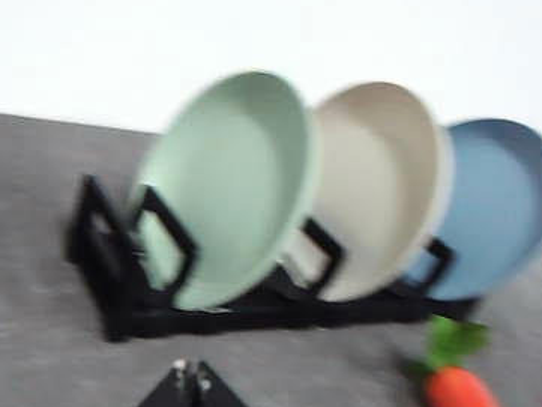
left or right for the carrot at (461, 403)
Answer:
Right, no doubt.
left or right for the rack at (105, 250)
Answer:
Left, no doubt.
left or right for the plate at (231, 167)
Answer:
Right, no doubt.
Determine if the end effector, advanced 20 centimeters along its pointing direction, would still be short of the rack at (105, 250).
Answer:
Yes.
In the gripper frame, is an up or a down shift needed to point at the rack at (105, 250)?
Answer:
Move down.
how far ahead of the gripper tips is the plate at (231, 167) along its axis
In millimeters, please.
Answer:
437 millimeters.
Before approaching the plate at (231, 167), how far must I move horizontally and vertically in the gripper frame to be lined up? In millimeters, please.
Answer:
Go 34 millimeters right and 63 millimeters down.
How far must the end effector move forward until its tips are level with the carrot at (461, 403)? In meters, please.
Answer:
Approx. 0.329 meters.
